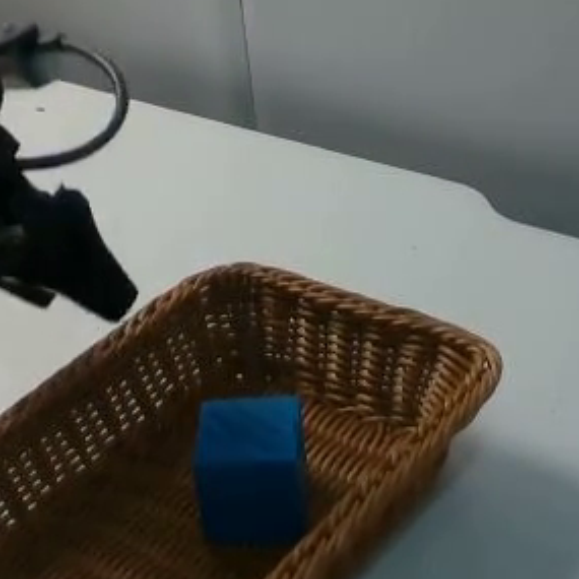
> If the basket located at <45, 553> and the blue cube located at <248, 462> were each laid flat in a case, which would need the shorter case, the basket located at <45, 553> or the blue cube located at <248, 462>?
The blue cube
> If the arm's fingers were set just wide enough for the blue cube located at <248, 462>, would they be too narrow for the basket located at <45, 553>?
Yes
